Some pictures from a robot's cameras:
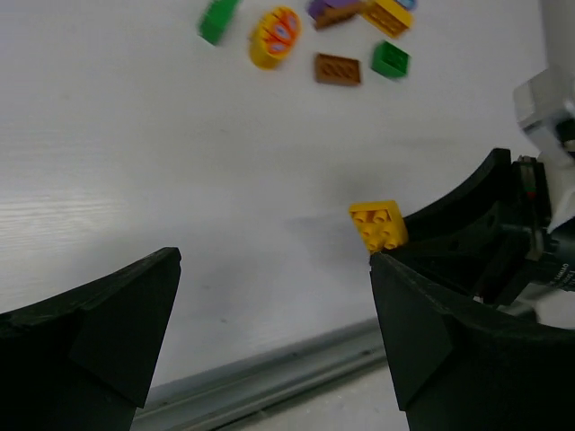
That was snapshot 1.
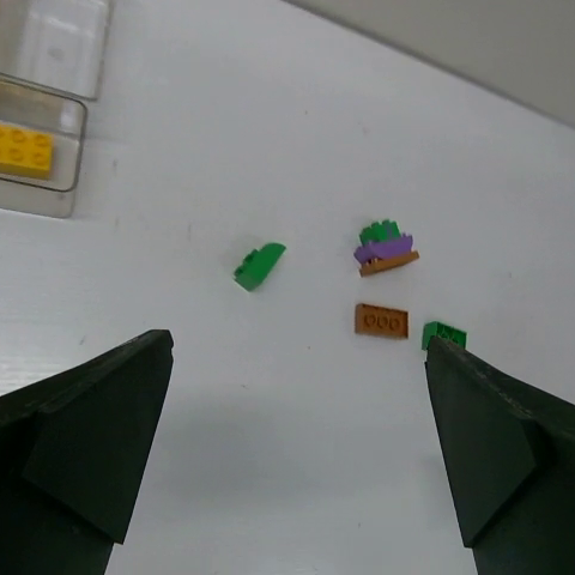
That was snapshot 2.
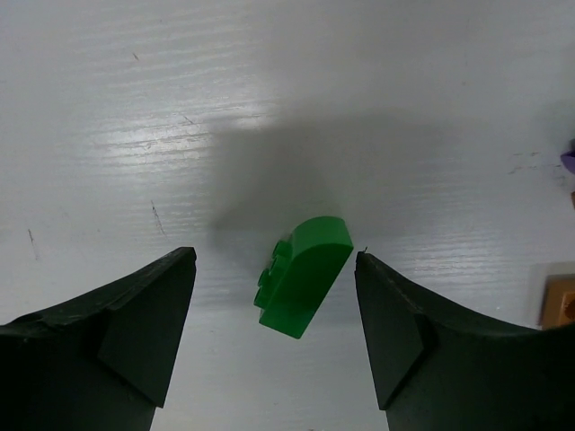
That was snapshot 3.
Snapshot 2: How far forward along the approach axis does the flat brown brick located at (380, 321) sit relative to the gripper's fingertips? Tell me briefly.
About 22.1 centimeters, forward only.
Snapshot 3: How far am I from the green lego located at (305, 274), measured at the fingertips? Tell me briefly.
1.8 centimeters, roughly.
